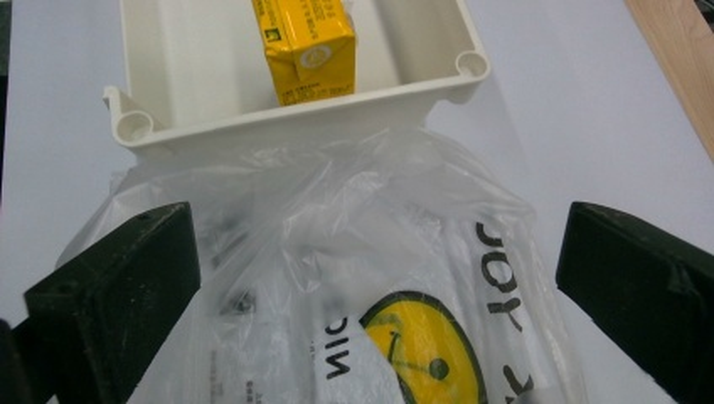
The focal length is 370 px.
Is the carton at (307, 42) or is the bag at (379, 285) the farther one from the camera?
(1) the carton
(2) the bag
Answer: 2
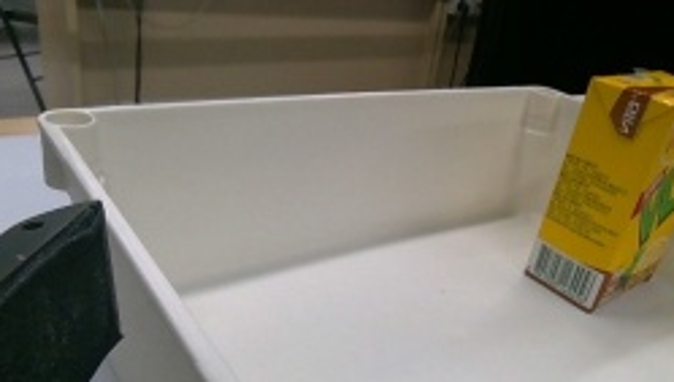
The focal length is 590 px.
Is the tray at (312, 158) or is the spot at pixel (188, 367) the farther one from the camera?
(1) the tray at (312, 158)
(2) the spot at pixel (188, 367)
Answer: 1
